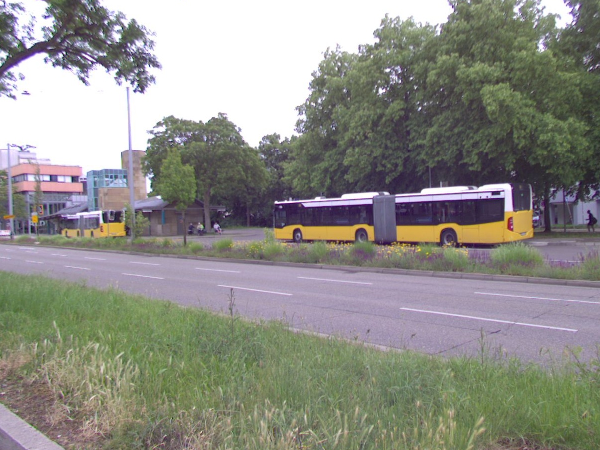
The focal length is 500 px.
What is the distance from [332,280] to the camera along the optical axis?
14.7 metres

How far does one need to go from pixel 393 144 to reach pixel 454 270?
17.7 metres

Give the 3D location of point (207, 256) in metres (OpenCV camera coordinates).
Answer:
(-4.64, 1.57, 25.46)

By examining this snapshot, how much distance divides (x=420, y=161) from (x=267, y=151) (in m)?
46.9

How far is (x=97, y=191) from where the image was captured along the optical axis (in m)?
70.9

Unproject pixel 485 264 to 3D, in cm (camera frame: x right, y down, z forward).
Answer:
(607, 125, 1598)

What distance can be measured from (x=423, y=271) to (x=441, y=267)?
0.59 m

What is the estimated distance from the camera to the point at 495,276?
13884 millimetres

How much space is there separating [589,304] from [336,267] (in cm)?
1015

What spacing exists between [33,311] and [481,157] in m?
24.5

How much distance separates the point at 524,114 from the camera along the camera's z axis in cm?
2403

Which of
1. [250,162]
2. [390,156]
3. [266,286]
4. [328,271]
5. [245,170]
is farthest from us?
[245,170]

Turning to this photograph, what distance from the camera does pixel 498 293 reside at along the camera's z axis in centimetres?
1101

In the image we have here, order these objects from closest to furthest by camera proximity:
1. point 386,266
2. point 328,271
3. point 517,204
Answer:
point 386,266 → point 328,271 → point 517,204

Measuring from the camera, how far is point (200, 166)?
173ft

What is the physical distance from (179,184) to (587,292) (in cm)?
2262

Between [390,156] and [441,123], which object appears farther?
[390,156]

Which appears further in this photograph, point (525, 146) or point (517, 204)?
point (525, 146)

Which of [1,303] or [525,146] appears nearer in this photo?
[1,303]

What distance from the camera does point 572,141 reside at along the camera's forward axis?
76.9ft

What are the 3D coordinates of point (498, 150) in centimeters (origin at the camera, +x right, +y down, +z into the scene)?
(1155, -423, 2830)

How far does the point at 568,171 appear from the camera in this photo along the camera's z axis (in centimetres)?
2391

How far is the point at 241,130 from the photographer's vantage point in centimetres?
5186
